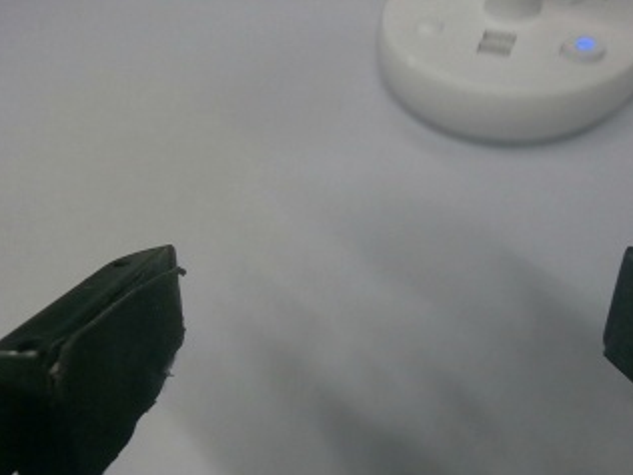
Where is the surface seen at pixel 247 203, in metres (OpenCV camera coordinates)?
(-0.029, -0.014, 0.187)

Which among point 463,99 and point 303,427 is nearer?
point 303,427

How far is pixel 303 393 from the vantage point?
14.0 cm

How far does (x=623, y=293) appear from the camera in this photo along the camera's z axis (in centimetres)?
7.8

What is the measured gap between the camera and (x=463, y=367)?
0.136 meters

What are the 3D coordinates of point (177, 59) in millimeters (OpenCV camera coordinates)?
(-78, -101, 252)

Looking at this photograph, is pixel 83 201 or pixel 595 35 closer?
pixel 595 35

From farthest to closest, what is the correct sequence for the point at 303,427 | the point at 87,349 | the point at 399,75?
1. the point at 399,75
2. the point at 303,427
3. the point at 87,349

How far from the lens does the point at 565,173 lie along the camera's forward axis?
6.65 inches

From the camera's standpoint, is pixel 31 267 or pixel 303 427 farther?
pixel 31 267

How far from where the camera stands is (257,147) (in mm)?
204

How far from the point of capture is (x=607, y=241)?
150 millimetres

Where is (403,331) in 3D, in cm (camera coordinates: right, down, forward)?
(3.0, 3.2, 14.5)

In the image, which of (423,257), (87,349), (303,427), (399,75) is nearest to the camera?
(87,349)

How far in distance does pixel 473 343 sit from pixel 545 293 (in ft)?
0.104

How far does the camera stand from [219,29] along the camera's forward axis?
263 millimetres

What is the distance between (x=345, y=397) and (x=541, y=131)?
12.5 cm

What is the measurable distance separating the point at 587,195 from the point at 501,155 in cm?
3.7

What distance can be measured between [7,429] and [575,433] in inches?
5.28

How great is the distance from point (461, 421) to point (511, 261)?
0.059m

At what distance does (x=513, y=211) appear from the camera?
0.537 feet

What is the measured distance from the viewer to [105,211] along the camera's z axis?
197mm

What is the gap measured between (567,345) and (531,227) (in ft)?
0.151
